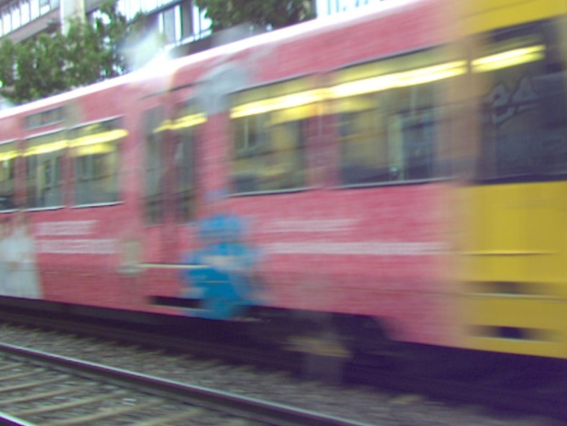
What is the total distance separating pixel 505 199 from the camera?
5.62 m

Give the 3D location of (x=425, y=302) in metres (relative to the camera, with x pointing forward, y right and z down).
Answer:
(6.33, 1.18, 0.73)

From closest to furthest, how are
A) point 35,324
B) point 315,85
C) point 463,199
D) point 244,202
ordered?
1. point 463,199
2. point 244,202
3. point 315,85
4. point 35,324

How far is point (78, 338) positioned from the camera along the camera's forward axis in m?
12.0

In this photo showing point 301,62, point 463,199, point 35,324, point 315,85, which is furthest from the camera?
point 35,324

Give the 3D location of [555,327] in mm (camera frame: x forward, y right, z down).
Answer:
(5316, 1957, 806)

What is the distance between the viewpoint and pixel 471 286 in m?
5.89

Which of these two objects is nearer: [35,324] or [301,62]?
[301,62]

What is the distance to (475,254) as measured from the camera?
19.2 feet

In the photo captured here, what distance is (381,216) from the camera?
6.70 m

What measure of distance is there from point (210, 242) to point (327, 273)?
6.31ft

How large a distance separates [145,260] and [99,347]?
1.60 meters

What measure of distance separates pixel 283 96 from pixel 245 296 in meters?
2.07

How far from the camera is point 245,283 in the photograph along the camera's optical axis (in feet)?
27.3

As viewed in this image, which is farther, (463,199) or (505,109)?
(463,199)

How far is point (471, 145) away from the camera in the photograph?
6.02m

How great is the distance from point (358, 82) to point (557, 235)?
4943mm

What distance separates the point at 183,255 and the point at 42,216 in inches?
154

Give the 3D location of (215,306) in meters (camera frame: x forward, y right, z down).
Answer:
(9.59, -0.77, 1.10)

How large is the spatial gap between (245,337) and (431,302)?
5.59 meters

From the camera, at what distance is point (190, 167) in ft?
31.1

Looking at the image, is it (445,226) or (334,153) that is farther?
(334,153)

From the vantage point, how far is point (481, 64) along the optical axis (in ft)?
27.4
